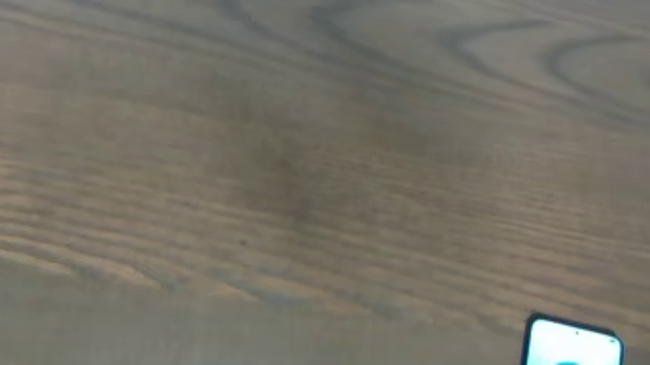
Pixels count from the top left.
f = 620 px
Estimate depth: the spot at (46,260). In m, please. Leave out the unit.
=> 0.441
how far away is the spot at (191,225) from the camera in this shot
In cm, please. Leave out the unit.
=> 46.4
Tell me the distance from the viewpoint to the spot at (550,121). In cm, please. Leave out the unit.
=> 53.6
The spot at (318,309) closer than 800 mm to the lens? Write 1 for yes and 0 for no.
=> 1
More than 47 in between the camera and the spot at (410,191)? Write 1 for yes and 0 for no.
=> 0
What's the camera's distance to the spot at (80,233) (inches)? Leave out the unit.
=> 17.8
